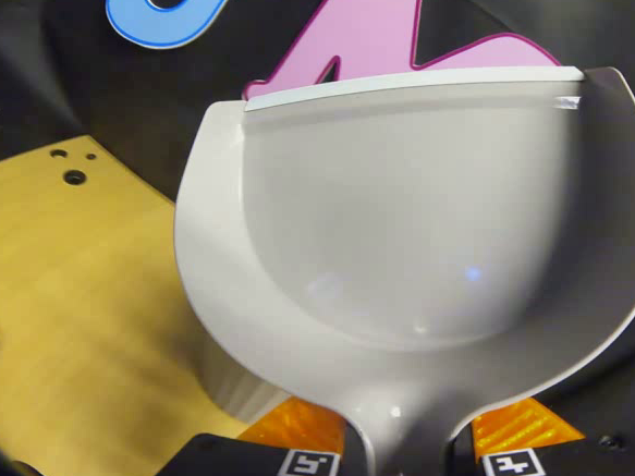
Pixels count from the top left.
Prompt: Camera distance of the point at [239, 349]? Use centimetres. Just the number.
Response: 12.2

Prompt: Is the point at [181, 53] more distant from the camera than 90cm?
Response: Nope

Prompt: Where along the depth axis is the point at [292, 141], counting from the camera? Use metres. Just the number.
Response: 0.172

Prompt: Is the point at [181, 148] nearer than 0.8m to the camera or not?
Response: Yep

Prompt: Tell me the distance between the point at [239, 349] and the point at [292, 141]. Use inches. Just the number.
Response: 4.5

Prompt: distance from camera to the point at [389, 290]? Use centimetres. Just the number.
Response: 14.8

